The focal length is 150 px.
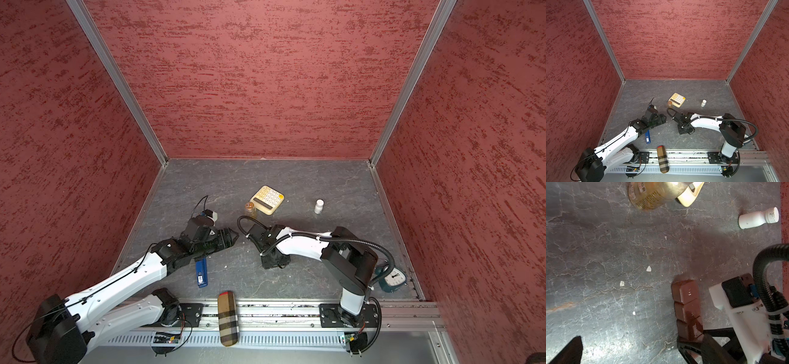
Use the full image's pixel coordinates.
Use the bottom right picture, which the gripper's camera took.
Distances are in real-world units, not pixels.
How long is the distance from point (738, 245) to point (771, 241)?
0.233 m

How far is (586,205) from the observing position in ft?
0.535

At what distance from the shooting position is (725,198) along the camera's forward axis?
0.378m

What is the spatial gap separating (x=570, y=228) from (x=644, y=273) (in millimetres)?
114

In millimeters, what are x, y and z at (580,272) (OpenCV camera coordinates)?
(-102, 0, 162)

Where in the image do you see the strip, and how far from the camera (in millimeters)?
(686,308), 256 millimeters

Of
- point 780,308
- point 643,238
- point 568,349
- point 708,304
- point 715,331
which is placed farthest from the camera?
point 708,304

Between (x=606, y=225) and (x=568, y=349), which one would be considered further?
(x=606, y=225)

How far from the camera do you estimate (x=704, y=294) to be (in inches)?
12.70

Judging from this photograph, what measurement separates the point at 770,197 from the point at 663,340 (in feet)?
1.965

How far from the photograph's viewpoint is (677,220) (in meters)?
0.270

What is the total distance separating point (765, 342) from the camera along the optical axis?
19.8cm

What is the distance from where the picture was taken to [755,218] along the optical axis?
0.388 meters

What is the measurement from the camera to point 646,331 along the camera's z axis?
9.00 inches

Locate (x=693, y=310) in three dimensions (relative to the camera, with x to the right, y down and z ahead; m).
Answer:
(0.040, 0.056, 0.267)

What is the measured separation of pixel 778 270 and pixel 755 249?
0.635 feet

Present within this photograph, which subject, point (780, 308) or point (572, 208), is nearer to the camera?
point (572, 208)

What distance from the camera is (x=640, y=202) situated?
0.193 metres
